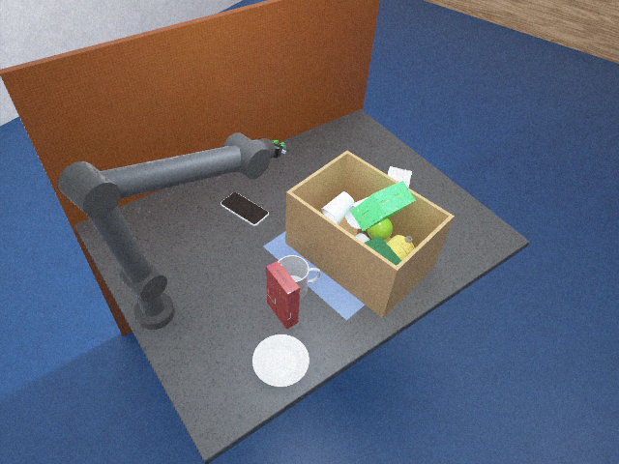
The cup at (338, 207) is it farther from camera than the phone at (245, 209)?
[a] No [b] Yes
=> [a]
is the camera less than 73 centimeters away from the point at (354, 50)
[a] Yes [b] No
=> [b]
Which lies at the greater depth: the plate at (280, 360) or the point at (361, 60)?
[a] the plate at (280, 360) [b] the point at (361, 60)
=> [b]
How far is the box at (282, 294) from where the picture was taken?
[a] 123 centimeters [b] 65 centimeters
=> [a]
